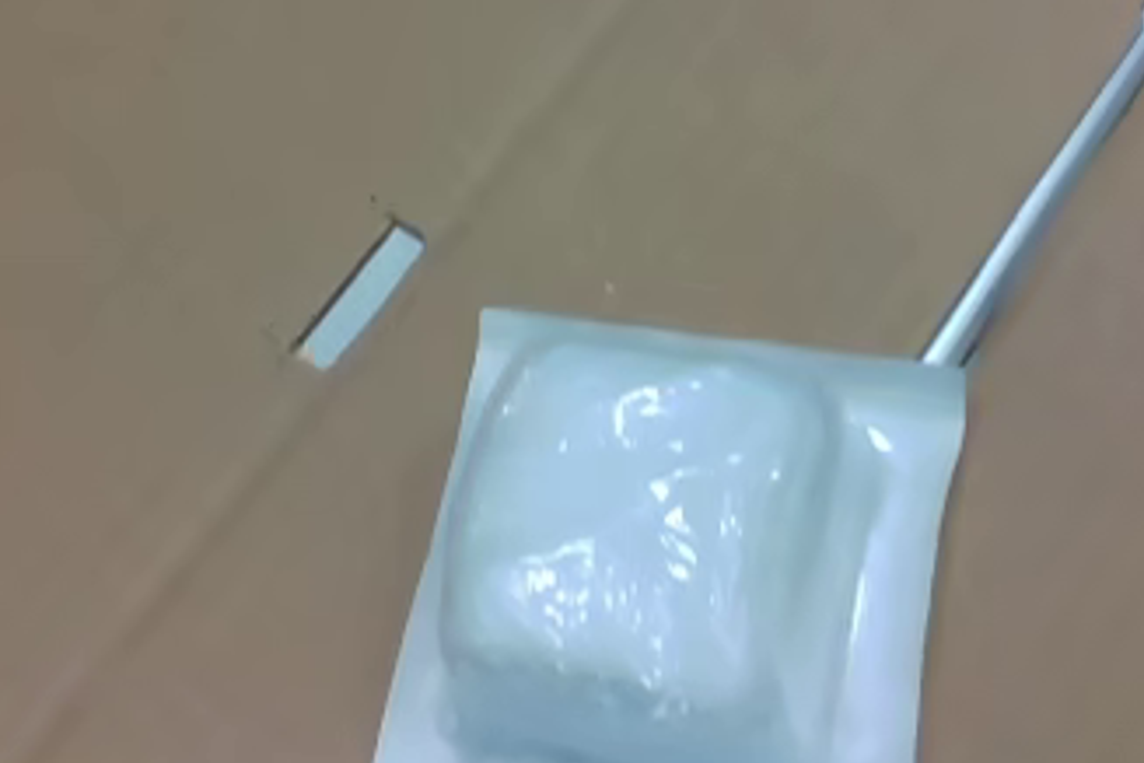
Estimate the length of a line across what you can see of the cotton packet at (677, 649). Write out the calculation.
Physical size ≈ 7.2 cm
Edge pixels: (412, 615), (918, 681)
Size in the image = sqrt((918 - 412)^2 + (681 - 615)^2) = 510 px
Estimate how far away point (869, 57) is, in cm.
35.2
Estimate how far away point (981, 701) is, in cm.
29.2
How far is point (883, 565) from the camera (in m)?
0.299
